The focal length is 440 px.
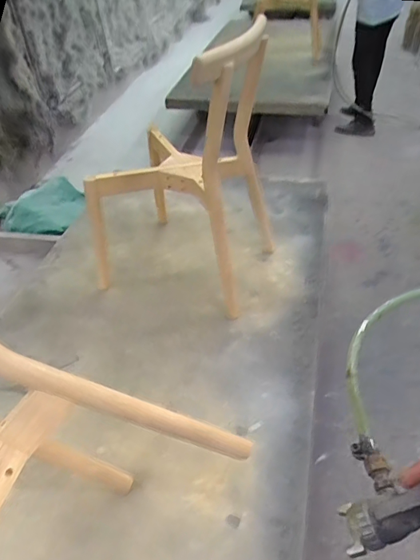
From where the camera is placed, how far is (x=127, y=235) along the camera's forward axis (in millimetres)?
1717

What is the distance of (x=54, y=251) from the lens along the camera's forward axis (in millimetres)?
1790

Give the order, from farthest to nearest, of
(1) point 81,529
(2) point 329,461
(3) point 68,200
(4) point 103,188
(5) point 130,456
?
(3) point 68,200
(2) point 329,461
(4) point 103,188
(5) point 130,456
(1) point 81,529

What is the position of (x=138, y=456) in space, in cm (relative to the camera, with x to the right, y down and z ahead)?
(-17.8, 43.5, 108.9)

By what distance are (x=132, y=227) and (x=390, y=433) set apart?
1192mm

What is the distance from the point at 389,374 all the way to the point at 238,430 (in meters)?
0.75

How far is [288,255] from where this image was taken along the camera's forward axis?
1.61m

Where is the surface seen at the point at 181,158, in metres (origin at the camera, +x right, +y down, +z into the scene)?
(-0.088, -0.374, 1.362)

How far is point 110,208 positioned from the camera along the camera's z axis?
1632 mm

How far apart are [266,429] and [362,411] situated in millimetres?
582

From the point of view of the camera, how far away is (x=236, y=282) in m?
1.46

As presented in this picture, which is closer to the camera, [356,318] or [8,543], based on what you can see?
[8,543]

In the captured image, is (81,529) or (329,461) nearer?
(81,529)

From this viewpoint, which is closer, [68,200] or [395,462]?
[395,462]

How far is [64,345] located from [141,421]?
0.78m

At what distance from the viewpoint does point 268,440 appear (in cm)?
108.8

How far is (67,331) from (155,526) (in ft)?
2.24

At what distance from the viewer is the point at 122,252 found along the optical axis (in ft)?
5.57

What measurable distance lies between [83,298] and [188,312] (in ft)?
1.25

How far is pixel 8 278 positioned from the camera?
216.3 cm

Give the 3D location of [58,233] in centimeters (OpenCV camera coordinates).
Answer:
(-78.8, -24.2, 228.2)

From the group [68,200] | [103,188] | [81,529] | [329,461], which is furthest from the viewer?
[68,200]

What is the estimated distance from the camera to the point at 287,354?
1263mm
